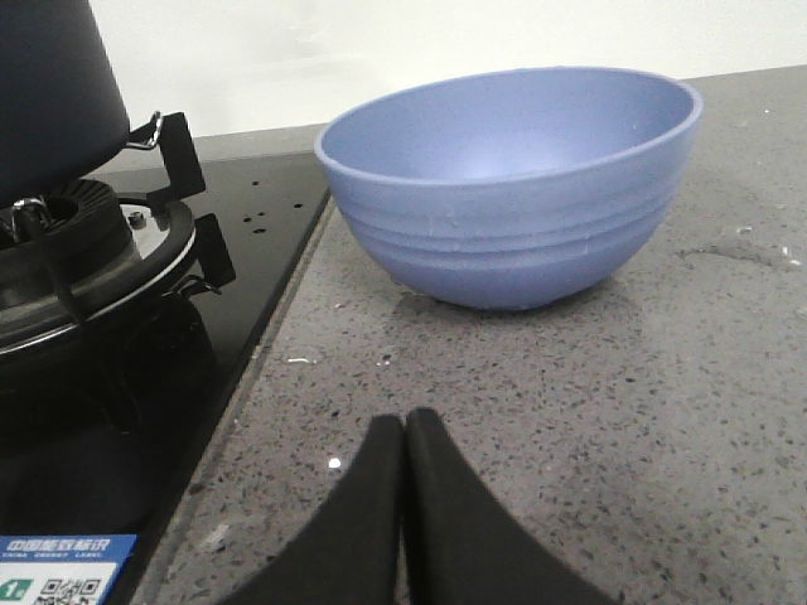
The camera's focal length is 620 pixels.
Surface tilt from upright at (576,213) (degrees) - 12 degrees
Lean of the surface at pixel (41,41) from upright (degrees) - 4 degrees
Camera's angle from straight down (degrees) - 59 degrees
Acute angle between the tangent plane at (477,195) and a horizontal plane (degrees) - 84 degrees
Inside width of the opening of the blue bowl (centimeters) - 14 centimetres
